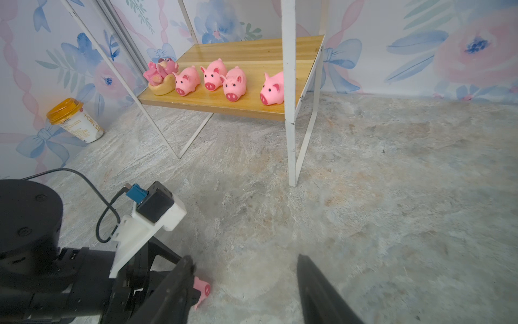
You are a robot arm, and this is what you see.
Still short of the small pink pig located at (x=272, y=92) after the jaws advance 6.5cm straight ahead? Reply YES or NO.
YES
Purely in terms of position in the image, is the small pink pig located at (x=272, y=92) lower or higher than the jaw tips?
higher
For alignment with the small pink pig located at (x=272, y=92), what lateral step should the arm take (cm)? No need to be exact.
3 to the right
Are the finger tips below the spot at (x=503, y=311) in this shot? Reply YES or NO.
NO
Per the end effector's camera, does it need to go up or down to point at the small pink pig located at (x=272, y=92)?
up
